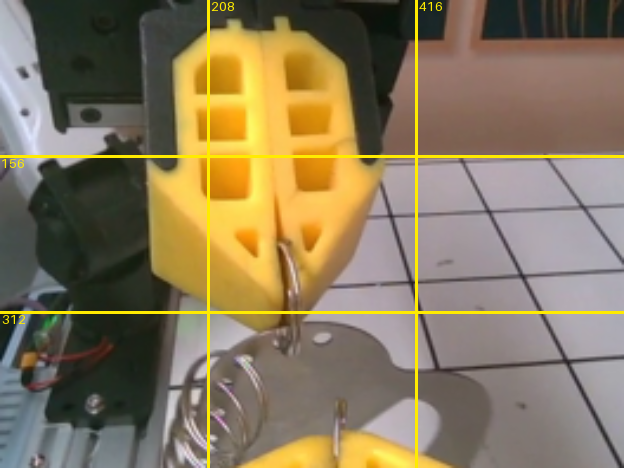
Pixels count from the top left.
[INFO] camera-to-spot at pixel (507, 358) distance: 0.477m
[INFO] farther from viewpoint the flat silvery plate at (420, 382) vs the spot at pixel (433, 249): the spot at pixel (433, 249)
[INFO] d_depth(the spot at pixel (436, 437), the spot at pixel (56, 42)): 0.266m
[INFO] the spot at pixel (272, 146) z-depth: 0.132m
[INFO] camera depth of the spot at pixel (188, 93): 0.131m
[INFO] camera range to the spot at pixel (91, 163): 0.408m
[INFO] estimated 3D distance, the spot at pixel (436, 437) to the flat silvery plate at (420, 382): 0.046m
